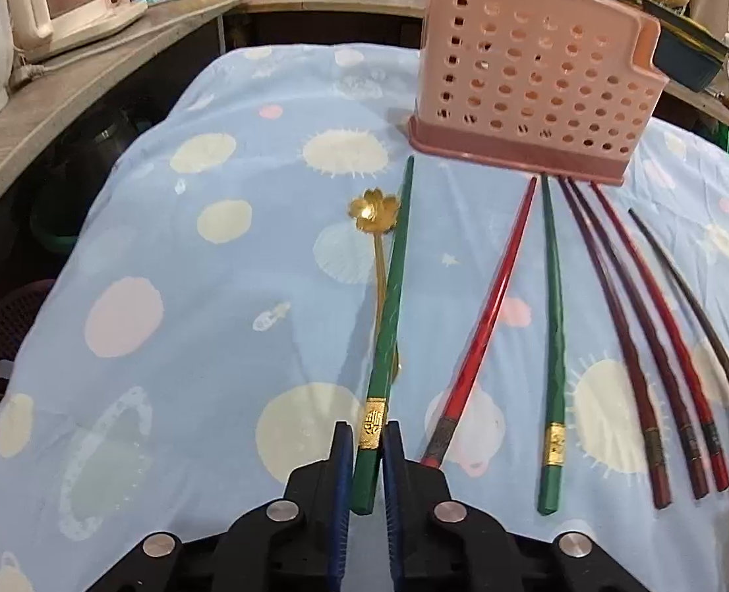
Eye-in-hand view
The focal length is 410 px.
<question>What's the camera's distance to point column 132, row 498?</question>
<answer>5.0 in.</answer>
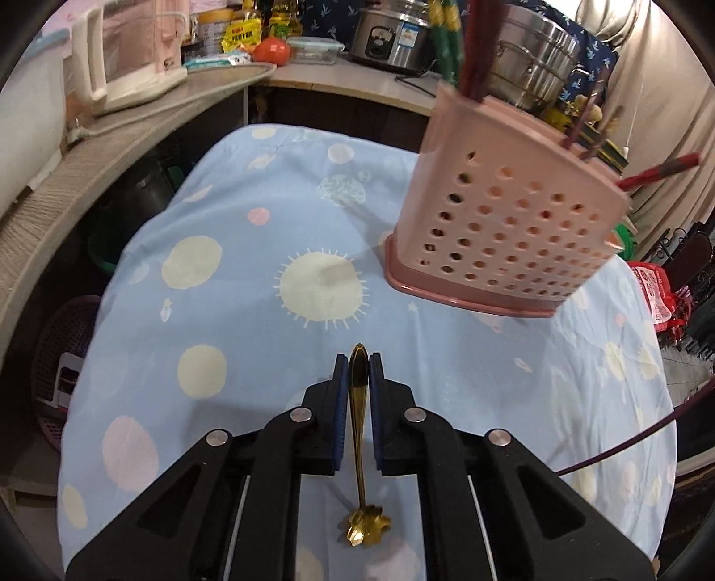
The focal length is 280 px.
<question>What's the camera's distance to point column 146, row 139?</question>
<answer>7.5 in.</answer>
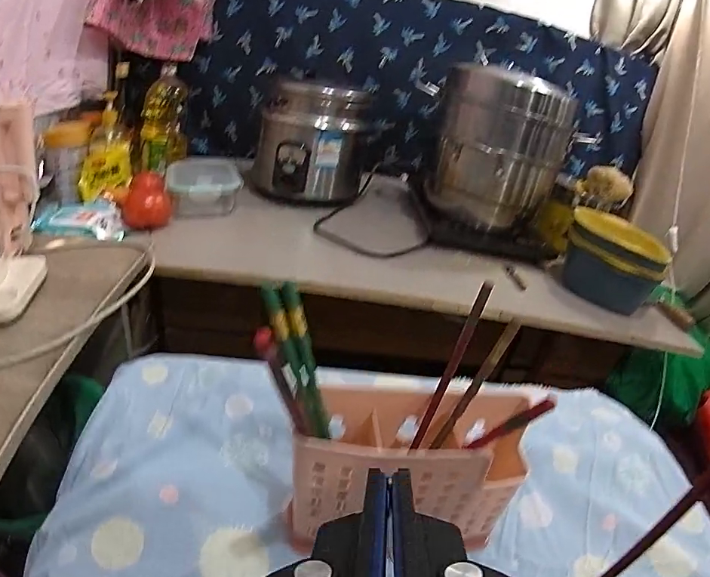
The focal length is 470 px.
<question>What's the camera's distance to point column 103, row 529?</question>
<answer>12.9 in.</answer>
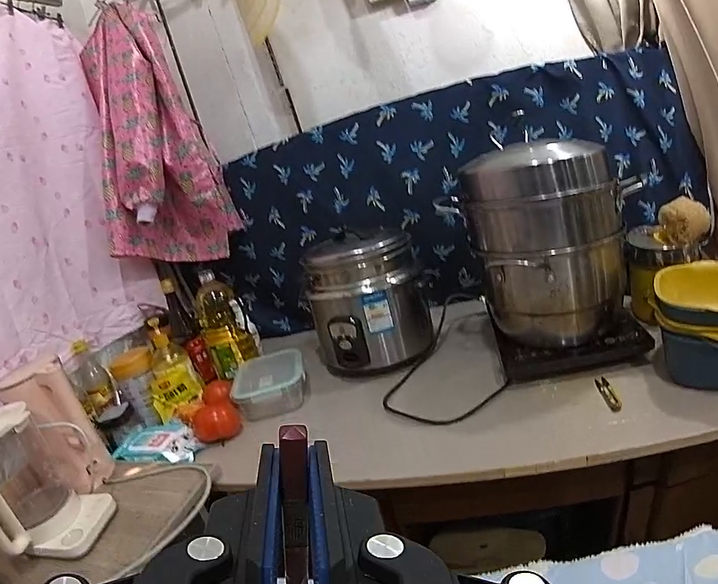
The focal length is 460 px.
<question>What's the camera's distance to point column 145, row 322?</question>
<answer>42.6 in.</answer>
